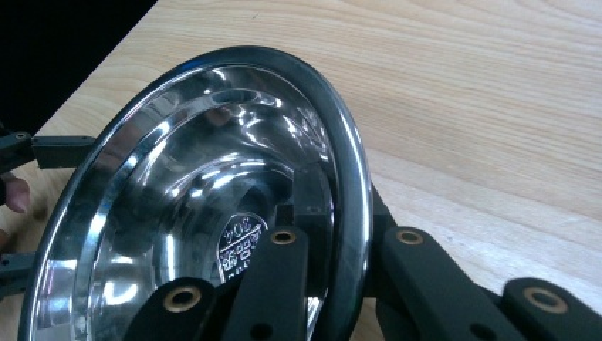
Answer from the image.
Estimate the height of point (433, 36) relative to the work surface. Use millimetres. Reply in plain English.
Its height is 0 mm.
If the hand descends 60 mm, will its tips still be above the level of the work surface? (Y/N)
N.
